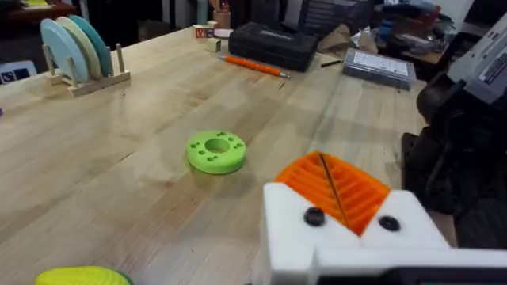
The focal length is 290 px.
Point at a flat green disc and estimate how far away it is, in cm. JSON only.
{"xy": [215, 152], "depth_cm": 44.6}
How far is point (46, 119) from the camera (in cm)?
45.8
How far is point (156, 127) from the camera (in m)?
0.482
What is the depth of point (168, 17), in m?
2.198
